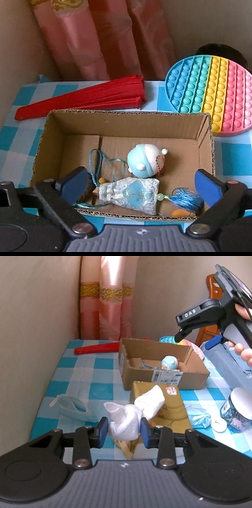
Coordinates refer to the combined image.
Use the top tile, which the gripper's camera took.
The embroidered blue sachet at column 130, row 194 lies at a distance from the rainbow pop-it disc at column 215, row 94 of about 9 inches.
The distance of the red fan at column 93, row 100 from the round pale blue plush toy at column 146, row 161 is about 6 inches.
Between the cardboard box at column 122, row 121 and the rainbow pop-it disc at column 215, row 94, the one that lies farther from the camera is the rainbow pop-it disc.
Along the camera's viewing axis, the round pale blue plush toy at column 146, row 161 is 10 inches out.
